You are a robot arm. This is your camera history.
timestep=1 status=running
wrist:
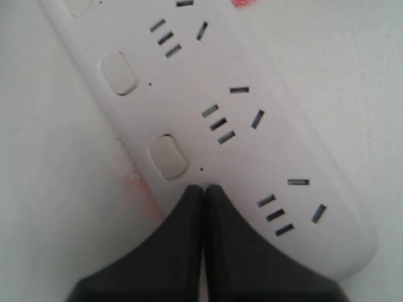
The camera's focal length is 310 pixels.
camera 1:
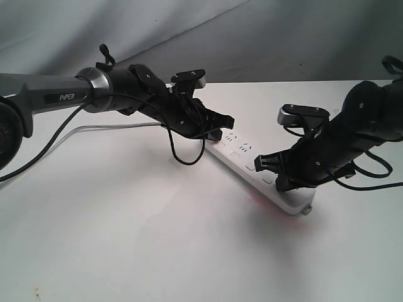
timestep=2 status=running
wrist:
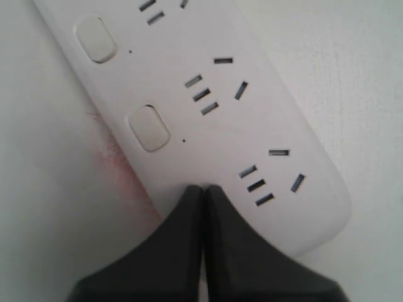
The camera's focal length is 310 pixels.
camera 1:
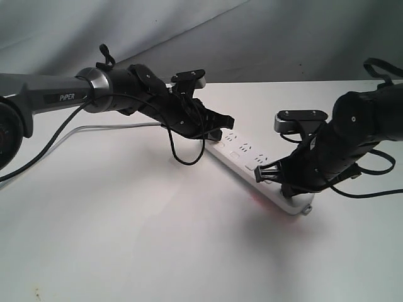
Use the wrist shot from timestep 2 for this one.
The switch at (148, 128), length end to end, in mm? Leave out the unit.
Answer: 18
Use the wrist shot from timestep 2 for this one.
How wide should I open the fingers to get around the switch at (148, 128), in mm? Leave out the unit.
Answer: 12
